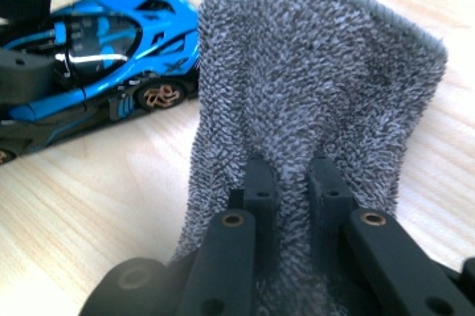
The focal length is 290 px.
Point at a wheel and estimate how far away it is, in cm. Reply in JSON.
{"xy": [162, 94], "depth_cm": 13.7}
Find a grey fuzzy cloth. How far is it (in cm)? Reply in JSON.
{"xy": [323, 69], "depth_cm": 8.0}
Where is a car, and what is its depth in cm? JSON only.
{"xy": [91, 66], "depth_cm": 13.0}
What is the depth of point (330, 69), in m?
0.080
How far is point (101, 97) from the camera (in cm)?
12.9
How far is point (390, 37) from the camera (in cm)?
7.8
